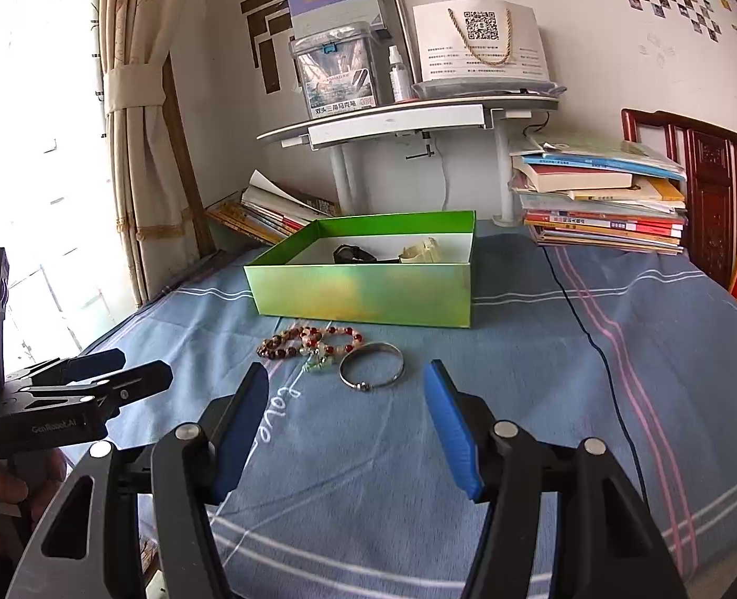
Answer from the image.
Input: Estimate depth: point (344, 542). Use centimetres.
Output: 15.2 centimetres
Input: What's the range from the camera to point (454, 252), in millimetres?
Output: 454 millimetres
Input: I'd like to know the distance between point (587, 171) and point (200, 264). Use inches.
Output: 29.1 inches
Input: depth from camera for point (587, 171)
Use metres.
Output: 0.364 metres
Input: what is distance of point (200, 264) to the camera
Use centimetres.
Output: 62.4 centimetres
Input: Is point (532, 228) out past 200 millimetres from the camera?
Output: yes
